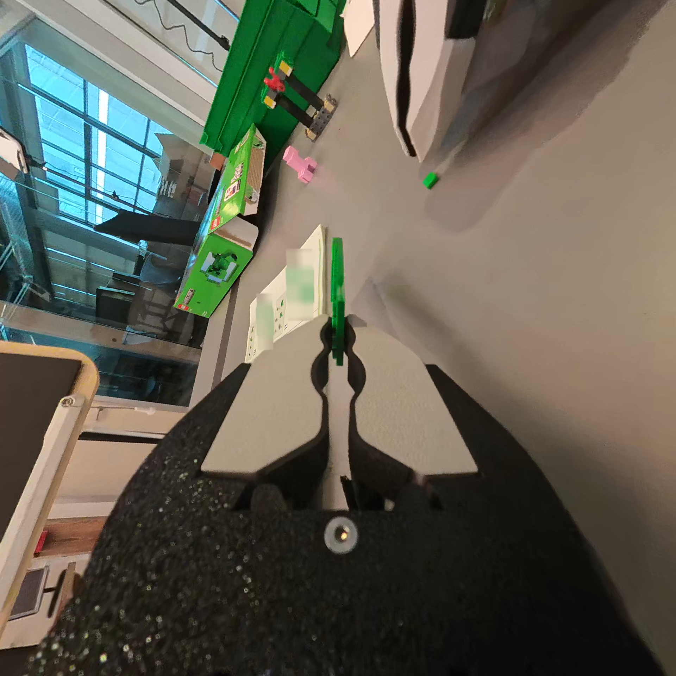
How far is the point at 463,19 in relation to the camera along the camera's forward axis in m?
0.11

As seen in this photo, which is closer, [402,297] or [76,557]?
[402,297]

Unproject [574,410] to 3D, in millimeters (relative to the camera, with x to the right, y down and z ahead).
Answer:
(79, 24, 95)

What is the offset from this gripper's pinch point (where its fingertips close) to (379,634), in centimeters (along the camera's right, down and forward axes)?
(0.5, 5.0, -10.5)

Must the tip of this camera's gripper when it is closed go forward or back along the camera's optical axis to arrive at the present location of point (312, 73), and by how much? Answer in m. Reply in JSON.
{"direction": "forward", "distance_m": 0.282}

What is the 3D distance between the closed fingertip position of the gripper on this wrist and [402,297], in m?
0.05

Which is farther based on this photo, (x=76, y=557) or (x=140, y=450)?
(x=140, y=450)

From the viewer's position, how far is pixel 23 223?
4123 mm

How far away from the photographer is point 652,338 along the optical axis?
85 millimetres

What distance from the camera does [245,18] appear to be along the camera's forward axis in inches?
14.58

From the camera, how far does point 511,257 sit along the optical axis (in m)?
0.13

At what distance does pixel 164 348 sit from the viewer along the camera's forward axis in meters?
3.60

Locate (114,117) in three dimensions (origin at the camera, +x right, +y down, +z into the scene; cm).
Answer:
(-284.5, -281.0, 360.7)

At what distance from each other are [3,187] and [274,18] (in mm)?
5503

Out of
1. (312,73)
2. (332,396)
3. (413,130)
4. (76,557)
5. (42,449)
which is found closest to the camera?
(413,130)

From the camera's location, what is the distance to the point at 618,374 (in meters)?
0.09

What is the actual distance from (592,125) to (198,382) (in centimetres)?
61.8

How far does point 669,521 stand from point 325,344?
107mm

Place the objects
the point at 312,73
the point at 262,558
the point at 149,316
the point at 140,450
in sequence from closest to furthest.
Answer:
the point at 262,558 → the point at 312,73 → the point at 140,450 → the point at 149,316

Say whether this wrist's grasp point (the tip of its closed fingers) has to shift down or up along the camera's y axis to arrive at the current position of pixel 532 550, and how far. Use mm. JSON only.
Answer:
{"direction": "down", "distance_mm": 47}

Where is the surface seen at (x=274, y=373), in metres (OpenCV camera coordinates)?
(-0.020, 0.011, 0.091)

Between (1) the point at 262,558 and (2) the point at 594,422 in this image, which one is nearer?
(1) the point at 262,558

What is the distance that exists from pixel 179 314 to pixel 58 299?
2.61 m

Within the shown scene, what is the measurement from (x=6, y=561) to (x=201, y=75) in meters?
4.68

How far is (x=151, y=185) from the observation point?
4.30 m

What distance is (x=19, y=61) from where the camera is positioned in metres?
2.98

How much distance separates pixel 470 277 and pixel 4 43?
4593 millimetres
